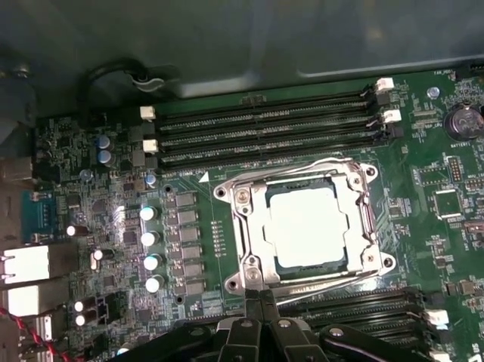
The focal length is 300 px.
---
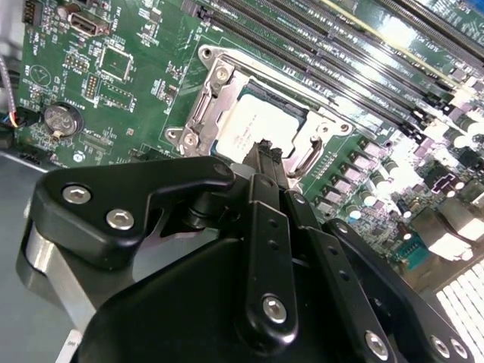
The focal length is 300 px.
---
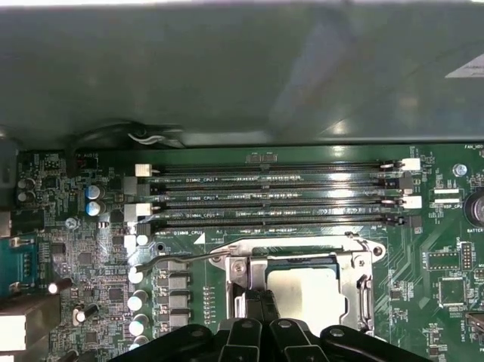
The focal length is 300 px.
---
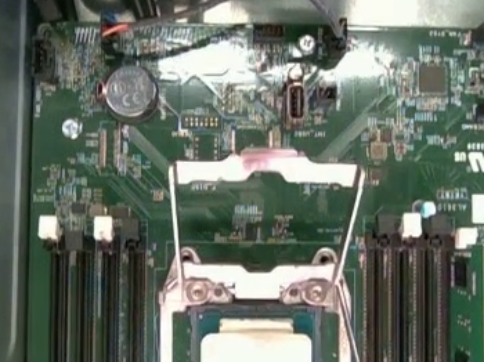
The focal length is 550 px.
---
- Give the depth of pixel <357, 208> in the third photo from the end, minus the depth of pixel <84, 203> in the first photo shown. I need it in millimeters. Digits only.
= 31
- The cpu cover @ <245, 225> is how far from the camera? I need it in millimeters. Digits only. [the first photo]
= 177
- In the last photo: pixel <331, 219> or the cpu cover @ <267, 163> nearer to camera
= cpu cover @ <267, 163>
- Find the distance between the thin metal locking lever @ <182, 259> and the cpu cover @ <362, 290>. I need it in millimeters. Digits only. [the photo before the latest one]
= 103
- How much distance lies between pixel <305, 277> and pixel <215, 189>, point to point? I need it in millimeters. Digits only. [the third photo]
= 71
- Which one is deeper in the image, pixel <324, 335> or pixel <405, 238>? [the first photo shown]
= pixel <405, 238>
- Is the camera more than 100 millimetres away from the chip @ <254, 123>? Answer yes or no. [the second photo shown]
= Yes
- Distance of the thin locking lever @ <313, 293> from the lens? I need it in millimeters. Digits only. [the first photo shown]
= 175
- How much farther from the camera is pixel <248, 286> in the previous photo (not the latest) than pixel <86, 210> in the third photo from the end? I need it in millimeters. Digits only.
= 96
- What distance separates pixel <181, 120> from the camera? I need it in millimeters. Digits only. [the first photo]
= 187
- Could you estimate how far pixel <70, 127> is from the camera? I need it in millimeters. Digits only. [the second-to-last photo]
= 129
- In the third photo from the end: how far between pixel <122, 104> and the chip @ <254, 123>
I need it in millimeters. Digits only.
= 83
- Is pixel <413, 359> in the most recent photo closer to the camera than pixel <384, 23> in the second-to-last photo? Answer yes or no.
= No
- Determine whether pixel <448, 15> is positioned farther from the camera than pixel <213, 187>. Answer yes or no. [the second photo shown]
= Yes
